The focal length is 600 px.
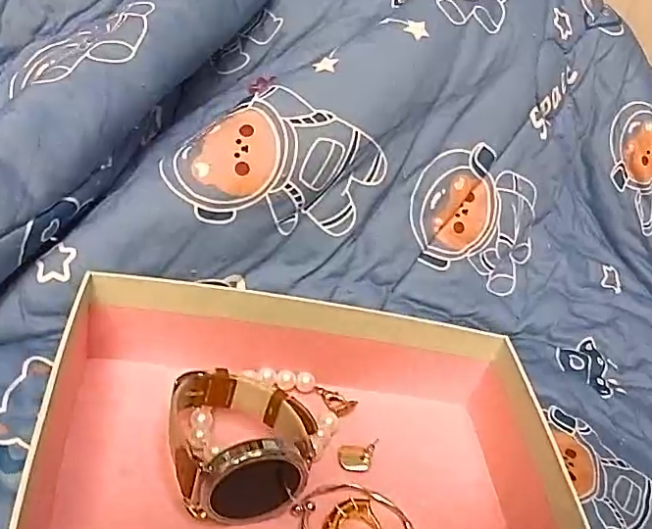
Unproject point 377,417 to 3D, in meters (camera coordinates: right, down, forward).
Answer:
(0.025, 0.072, 0.280)

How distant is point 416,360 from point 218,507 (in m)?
0.128

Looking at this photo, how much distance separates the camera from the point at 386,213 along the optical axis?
34.5cm

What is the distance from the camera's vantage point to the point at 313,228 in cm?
32.3

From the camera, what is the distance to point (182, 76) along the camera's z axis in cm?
30.3

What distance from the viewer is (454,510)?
0.803 feet

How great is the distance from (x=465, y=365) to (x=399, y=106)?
141 mm

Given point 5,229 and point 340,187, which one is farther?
point 340,187

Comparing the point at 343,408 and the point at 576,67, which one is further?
the point at 576,67

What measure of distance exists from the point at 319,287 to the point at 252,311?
0.080 meters

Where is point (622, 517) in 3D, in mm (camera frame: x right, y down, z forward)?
(159, 120, 267)

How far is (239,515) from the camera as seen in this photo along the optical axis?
0.206 m

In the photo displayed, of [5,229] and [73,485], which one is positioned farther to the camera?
[5,229]

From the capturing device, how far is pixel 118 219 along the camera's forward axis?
277mm

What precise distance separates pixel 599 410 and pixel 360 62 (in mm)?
249

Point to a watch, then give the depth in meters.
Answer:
[252,484], 0.199 meters

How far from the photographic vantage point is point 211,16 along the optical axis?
30.8 centimetres

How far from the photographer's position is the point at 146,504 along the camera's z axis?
0.204 m
